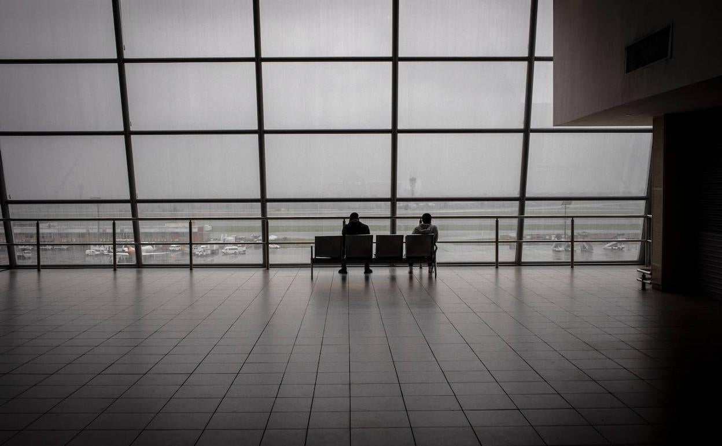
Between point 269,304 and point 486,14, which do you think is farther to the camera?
point 486,14

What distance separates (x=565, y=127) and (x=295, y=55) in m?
5.05

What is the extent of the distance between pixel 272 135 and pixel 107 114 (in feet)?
9.87

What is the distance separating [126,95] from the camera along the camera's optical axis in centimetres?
913

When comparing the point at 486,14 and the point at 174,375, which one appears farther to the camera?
the point at 486,14

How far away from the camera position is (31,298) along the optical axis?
22.8 feet

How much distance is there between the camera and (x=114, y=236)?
9312 millimetres

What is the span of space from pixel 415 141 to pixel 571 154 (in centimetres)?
290

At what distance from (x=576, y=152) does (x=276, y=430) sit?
8.26 m

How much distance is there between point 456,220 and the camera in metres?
9.46

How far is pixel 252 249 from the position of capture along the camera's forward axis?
9648 mm

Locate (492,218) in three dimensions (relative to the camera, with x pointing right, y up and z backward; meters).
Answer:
(2.36, 0.09, -9.23)

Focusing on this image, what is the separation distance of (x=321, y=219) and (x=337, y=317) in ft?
12.8

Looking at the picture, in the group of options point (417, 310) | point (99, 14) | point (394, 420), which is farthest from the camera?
point (99, 14)

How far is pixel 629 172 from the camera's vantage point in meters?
9.53

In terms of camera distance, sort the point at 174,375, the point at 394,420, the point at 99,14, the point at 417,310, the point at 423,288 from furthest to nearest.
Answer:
the point at 99,14 > the point at 423,288 > the point at 417,310 > the point at 174,375 > the point at 394,420

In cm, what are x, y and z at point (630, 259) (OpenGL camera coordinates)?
(509, -69, -969)

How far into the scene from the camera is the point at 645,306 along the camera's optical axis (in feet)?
20.4

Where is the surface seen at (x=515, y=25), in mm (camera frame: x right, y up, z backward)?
(2740, 3498, -9070)

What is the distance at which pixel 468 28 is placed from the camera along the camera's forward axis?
916cm

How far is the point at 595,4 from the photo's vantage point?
20.2ft

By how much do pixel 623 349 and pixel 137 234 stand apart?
8.24 m

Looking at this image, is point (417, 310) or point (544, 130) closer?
point (417, 310)
